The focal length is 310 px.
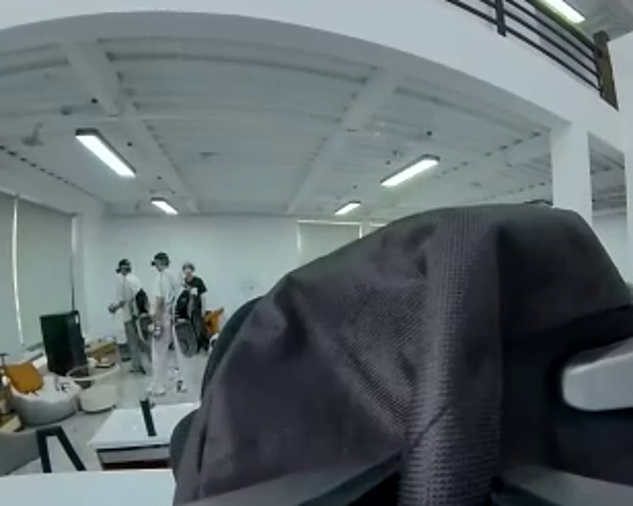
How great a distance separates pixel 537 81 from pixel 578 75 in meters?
1.177

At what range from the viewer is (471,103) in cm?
232.3

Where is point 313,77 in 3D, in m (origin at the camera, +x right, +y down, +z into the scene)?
(-0.076, -1.300, 2.253)

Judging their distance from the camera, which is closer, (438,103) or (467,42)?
(467,42)

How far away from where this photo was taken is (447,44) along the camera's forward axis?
5.131ft

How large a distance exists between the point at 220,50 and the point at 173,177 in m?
2.731

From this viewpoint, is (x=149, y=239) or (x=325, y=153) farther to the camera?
(x=149, y=239)

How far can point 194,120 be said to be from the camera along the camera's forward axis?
9.695ft

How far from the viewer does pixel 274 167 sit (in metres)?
4.415

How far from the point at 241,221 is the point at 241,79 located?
3498mm

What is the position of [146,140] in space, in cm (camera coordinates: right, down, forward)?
(-177.7, -115.8, 320.6)

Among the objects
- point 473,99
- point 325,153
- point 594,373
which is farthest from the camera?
point 325,153

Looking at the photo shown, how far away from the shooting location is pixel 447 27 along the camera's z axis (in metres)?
1.568

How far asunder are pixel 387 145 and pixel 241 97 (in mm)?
1675

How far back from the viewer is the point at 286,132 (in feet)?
10.749

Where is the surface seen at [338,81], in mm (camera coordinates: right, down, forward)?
(106, -1300, 2282)

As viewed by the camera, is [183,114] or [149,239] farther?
[149,239]

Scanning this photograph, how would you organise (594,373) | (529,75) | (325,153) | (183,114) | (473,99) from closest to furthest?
1. (594,373)
2. (529,75)
3. (473,99)
4. (183,114)
5. (325,153)

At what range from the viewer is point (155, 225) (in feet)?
17.555

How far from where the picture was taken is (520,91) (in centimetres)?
169.0

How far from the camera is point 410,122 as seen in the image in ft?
9.355

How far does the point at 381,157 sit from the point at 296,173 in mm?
1289

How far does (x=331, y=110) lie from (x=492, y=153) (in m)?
1.994
